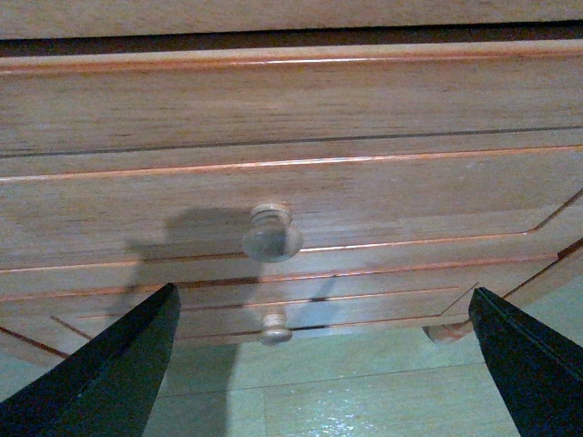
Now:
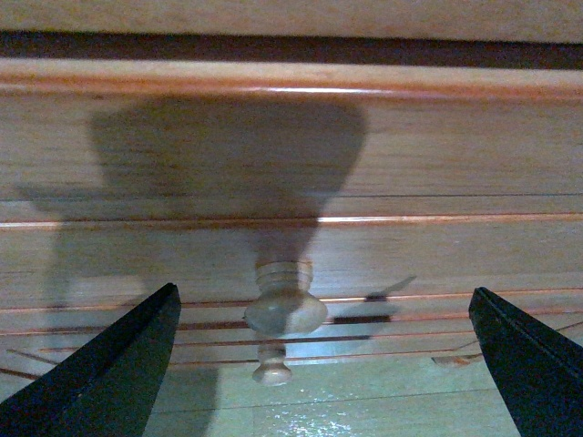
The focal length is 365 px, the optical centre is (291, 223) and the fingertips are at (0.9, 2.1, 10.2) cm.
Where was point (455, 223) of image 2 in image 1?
[386, 162]
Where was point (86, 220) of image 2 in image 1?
[128, 169]
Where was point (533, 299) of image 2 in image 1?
[476, 247]
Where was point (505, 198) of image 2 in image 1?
[415, 138]
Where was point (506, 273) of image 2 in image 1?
[444, 213]
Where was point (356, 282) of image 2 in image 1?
[329, 226]
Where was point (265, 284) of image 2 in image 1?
[255, 221]
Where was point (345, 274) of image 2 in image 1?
[318, 216]
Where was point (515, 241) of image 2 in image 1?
[439, 178]
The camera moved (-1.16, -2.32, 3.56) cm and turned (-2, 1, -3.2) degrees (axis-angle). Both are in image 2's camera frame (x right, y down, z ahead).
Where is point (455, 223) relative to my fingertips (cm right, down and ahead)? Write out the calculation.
Match in image 1: (386, 162)
Lens distortion: small
Without the rotation = (386, 162) rotated by (2, -1, 3.2) degrees = (383, 154)
Disparity in x = 383 - 455 = -72 px
Pixels from centre = 383 - 291 = 92 px
Depth = (focal length * move right - pixels from centre * move ahead) / disparity = (365 * (-1.16) - 92 * 3.56) / (-72) = (-423.4 - 327.52) / (-72) = -750.92 / (-72) = 10.4 cm
Right of the camera = (x - centre x) * depth / focal length = (455 - 291) * 10.4 / 365 = 4.7 cm
Down from the camera = (y - centre y) * depth / focal length = (223 - 223) * 10.4 / 365 = 0.0 cm
Offset = (right, down, depth) - fingertips = (4.7, 0.0, 10.4) - (0.9, 2.1, 10.2) = (3.8, -2.1, 0.2) cm
If I closed now, would that point be between the fingertips? no
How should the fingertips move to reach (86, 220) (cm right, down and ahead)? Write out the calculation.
Match in image 1: (128, 169)
Lens distortion: small
Without the rotation = (128, 169) rotated by (2, -1, 3.2) degrees = (123, 146)
Disparity in y = 146 - 220 = -74 px
Pixels from centre = 146 - 223 = -77 px
Depth = (focal length * move down - pixels from centre * move ahead) / disparity = (365 * (-2.32) - (-77) * 3.56) / (-74) = (-846.8 - (-274.12)) / (-74) = -572.68 / (-74) = 7.7 cm
Right of the camera = (x - centre x) * depth / focal length = (86 - 291) * 7.7 / 365 = -4.3 cm
Down from the camera = (y - centre y) * depth / focal length = (220 - 223) * 7.7 / 365 = -0.1 cm
Offset = (right, down, depth) - fingertips = (-4.3, -0.1, 7.7) - (0.9, 2.1, 10.2) = (-5.2, -2.2, -2.5) cm
If I closed now, would that point be between the fingertips? no
